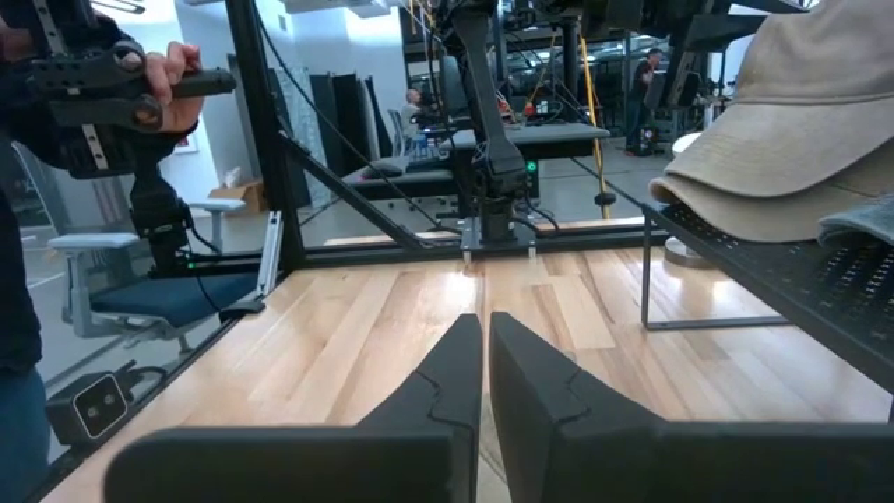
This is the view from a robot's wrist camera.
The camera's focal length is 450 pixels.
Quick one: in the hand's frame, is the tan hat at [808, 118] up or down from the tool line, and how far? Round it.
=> 0.04 m up.
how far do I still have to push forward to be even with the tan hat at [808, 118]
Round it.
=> 0.24 m.
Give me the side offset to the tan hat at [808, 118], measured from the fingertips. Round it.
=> 0.25 m to the right.
